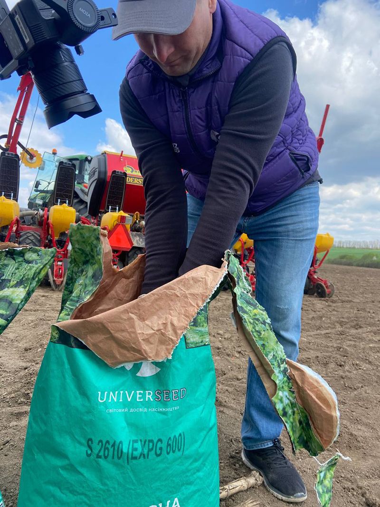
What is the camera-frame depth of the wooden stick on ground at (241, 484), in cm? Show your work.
Edge pixels: (219, 493), (261, 476)
Actual span across the view ≈ 15.8 cm
Apparent span = √((261 − 219)² + (493 − 476)²) = 45 px
Focal length ≈ 380 px
Depth = focal length × actual span / apparent span = 380 × 15.8 / 45 = 133.4 cm
